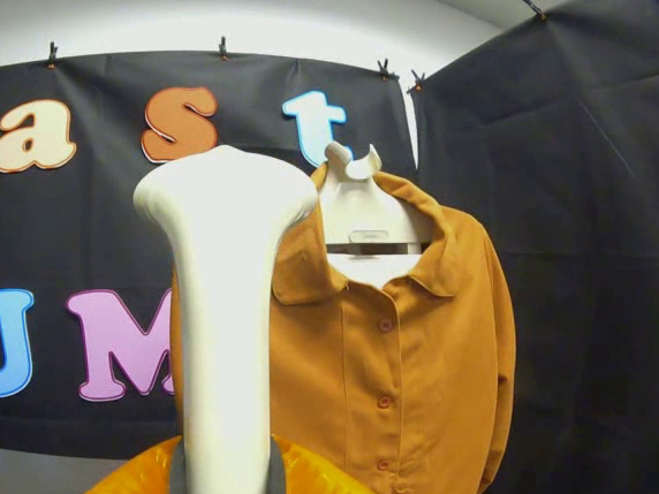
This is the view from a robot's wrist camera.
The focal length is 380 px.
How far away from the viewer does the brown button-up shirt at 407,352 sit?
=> ~0.404 m
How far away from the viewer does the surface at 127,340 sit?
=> ~0.768 m
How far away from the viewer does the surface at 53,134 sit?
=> ~0.735 m
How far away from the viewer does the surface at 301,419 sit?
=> ~0.346 m
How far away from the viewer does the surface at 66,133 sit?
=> ~0.752 m
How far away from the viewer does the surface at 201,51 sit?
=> ~0.969 m
